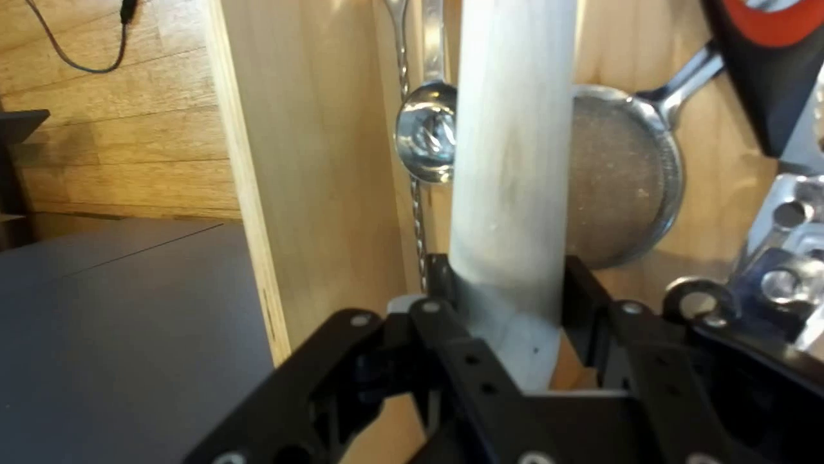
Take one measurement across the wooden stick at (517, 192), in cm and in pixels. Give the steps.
True span ≈ 3.6 cm
Opposite edges: (453, 190), (565, 195)
Span in pixels = √((565 − 453)² + (195 − 190)²) = 112 px
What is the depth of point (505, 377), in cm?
9.2
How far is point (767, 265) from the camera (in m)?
0.16
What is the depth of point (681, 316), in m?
0.17
